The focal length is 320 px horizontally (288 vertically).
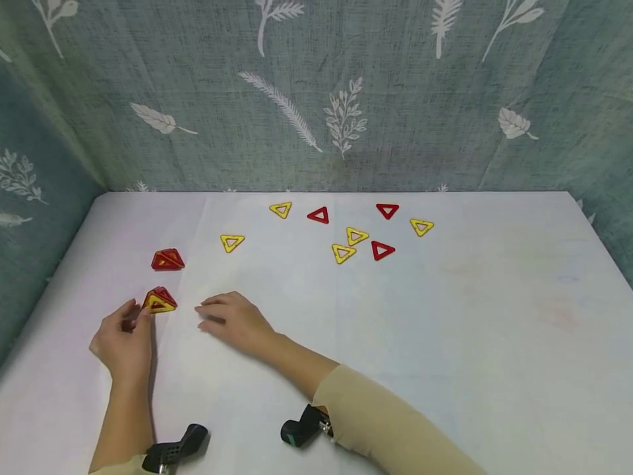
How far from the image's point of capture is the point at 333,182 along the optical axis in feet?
2.165

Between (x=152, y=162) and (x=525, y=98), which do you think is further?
(x=152, y=162)

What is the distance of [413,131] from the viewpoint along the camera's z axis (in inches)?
22.30

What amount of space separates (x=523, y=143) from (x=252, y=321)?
1.941 ft

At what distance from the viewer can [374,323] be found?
49.4cm

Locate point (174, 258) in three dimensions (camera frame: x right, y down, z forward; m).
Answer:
(-0.249, 0.040, 0.566)

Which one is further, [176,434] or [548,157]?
[548,157]

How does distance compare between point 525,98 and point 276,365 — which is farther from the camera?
point 525,98

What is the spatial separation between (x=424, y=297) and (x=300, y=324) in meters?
0.207

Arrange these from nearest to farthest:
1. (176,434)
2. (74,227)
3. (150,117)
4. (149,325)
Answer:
(176,434)
(149,325)
(150,117)
(74,227)

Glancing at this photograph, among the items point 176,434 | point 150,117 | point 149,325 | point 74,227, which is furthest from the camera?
point 74,227

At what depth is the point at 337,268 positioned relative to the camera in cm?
56.5

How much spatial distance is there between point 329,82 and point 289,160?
0.174 metres

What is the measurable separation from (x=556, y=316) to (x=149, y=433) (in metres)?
0.610

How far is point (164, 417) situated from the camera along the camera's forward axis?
0.437 meters

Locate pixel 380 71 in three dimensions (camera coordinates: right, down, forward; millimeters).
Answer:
(99, -284, 491)

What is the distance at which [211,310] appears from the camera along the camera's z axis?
491mm

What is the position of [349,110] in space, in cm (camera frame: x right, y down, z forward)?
(5.6, -23.7, 53.6)

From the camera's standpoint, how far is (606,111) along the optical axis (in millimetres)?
524

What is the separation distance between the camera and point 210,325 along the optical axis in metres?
0.483

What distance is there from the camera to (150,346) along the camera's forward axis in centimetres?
47.0

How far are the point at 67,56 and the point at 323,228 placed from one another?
49.2cm

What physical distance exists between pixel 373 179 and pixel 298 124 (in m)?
0.192
